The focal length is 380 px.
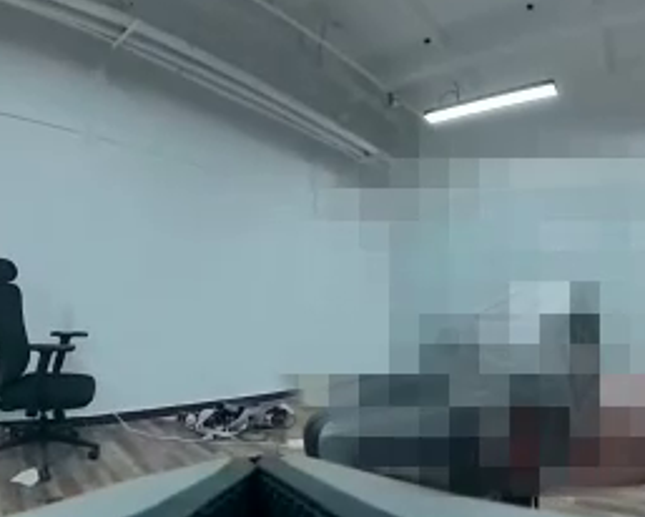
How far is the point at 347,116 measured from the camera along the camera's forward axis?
4.265 m

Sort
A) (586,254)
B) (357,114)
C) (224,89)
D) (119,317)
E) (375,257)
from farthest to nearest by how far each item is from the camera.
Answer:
1. (375,257)
2. (357,114)
3. (586,254)
4. (224,89)
5. (119,317)

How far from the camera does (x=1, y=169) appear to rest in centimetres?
185.9

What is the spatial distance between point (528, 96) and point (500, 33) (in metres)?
0.838

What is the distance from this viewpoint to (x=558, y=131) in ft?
13.022

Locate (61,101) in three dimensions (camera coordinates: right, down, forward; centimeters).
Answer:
(-176.9, -114.1, 216.8)

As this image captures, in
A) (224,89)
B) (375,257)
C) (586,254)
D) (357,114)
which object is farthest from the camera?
(375,257)

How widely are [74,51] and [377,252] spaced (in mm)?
4112

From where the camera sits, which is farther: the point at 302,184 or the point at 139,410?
the point at 302,184

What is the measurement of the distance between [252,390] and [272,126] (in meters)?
2.628

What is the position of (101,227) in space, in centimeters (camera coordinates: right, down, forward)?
(-154.2, -24.0, 239.0)

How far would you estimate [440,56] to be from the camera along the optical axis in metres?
3.710

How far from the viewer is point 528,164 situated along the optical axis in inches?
162.73

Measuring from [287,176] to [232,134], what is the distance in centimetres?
77.3

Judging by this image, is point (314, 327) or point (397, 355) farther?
point (397, 355)

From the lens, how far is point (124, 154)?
2536 millimetres

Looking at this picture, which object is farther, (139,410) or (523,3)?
(523,3)

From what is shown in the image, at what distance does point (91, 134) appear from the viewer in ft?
7.691

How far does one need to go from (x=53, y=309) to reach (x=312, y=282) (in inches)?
102.62

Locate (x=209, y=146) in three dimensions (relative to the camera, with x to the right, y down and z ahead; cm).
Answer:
(-95.5, -98.6, 314.6)

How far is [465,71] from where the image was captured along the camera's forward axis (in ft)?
13.085

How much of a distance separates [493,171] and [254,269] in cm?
297.9

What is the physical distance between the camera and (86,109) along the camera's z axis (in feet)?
7.574
